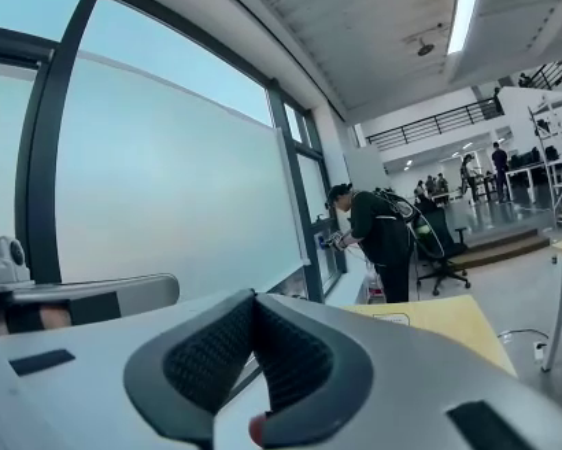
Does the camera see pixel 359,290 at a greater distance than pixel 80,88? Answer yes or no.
yes

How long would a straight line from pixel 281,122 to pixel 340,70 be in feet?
4.3

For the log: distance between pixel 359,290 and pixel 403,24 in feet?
9.1

